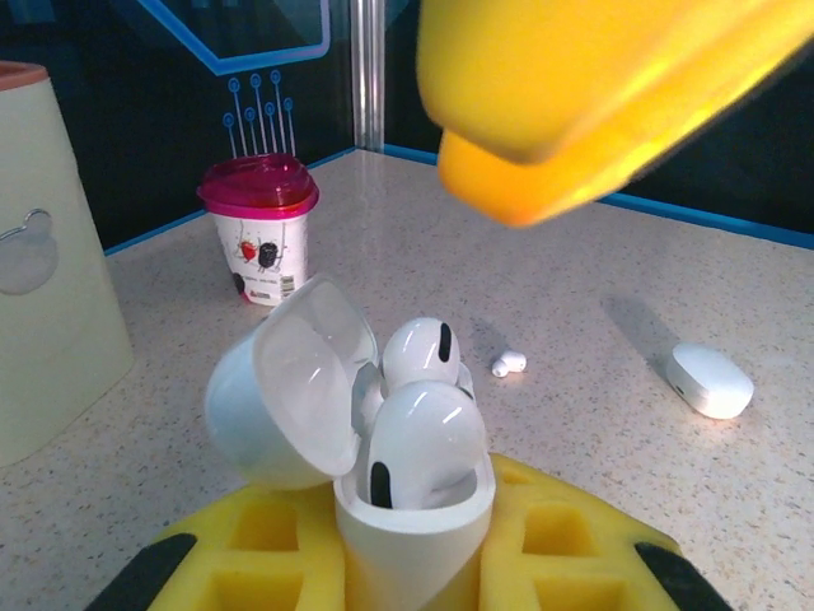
Prompt: In a depth map from this camera where larger values mean farther, would the earbud @ x=427, y=438 have a larger value than the lid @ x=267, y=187?
A) no
B) yes
Response: A

Prompt: Someone mistakenly called the bigger of these two the smaller one. Which did they call smaller, the white charging case @ x=707, y=381 or the earbud @ x=427, y=438?
A) the white charging case
B) the earbud
Response: A

Prompt: A sideways reach starts at the earbud @ x=427, y=438 and ends at the lid. Which image direction is that, right or left?
A) right
B) left
Response: B

Prompt: If the robot finishes with the lid and moves on to the earbud @ x=427, y=438, is its sideways motion in the image to the left or right?
A) left
B) right
Response: B

Prompt: If you rotated this photo by 180 degrees, would the earbud @ x=427, y=438 be the lower of the two, compared with the lid?
A) no
B) yes
Response: A

Prompt: Would the lid need a longer hook than the earbud @ x=427, y=438 to pull it in to the camera?
A) yes
B) no
Response: A

